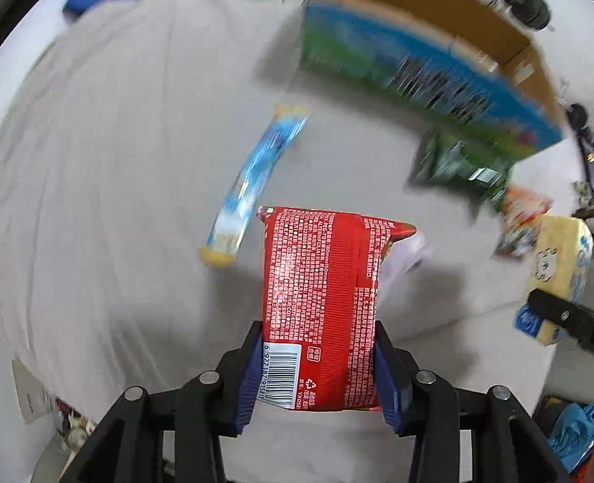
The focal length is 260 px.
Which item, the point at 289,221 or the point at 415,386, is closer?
the point at 415,386

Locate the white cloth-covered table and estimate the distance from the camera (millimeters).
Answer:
(120, 171), 242 millimeters

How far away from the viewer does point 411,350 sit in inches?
9.22

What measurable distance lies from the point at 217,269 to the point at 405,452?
0.332m

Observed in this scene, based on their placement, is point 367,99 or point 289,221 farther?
point 367,99

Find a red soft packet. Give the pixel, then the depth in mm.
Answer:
[322, 301], 100 mm

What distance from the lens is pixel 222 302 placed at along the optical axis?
0.761 feet

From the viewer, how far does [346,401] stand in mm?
95

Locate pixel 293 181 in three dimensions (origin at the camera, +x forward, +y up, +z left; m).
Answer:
(0.253, 0.059, 0.004)

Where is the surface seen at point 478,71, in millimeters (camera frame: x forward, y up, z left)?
(166, 166, -166)

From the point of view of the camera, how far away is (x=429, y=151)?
24.3cm

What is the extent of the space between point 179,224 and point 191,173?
5.3 centimetres

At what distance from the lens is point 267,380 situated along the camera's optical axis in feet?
0.316

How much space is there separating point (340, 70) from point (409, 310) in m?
0.272

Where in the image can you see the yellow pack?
(560,261)

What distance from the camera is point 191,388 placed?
0.068m

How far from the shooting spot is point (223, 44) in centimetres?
27.4

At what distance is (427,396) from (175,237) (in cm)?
24.0

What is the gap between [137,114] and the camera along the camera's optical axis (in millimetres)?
254

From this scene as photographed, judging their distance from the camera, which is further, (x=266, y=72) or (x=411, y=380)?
(x=266, y=72)
